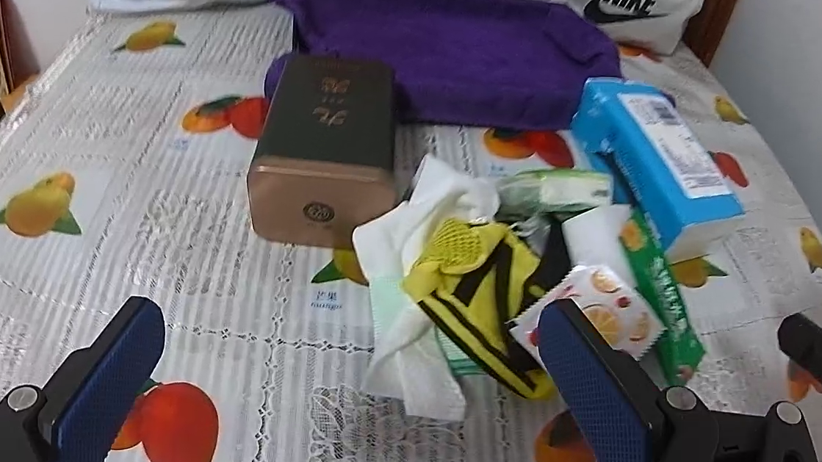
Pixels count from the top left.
If someone pokes the left side of the white crumpled tissue from the camera's perspective, does it slide closer or farther with respect to the green packet near (664, 302)?
a) farther
b) closer
Answer: b
To look directly at the small fruit-print sachet near (609, 310), should a person facing the camera head-on turn left or right?
a) right
b) left
Answer: b
Which side of the white crumpled tissue is the inner side, facing the green packet near (664, 302), in the image, left or right?
a) left
b) right
Answer: b
In pixel coordinates with the origin at the top-left and y increasing downward, which has the larger y value: the blue tissue pack or the small fruit-print sachet near (609, 310)?
a) the small fruit-print sachet
b) the blue tissue pack
Answer: a
